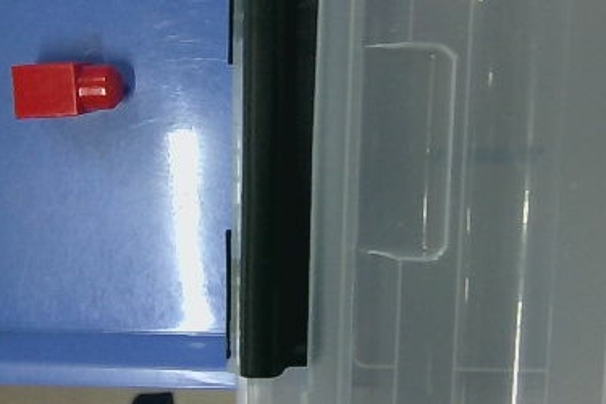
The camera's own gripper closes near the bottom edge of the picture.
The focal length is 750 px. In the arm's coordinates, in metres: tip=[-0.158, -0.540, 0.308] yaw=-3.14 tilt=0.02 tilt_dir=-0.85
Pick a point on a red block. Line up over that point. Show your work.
Red block: at (67, 89)
Spot straight below the gripper: (379, 178)
Gap right in the picture ≈ -0.181 m
Gap up in the picture ≈ 0.058 m
Picture right, in the arm's axes = (cos(yaw), sin(yaw)) = (cos(-3.14), sin(-3.14)) = (-1.000, -0.002)
Picture up, in the arm's axes = (-sin(yaw), cos(yaw)) = (0.002, -1.000)
Move = gap right × picture right + gap up × picture up = -0.181 × (-1.000, -0.002) + 0.058 × (0.002, -1.000) = (0.181, -0.058) m
Goal = tip + move = (-0.158, -0.540) + (0.181, -0.058) = (0.023, -0.598) m
Length of the move = √(0.181² + (-0.058)²) = 0.190 m
Lined up to begin with (within 0.02 m)? 0.190 ≥ 0.02, so no
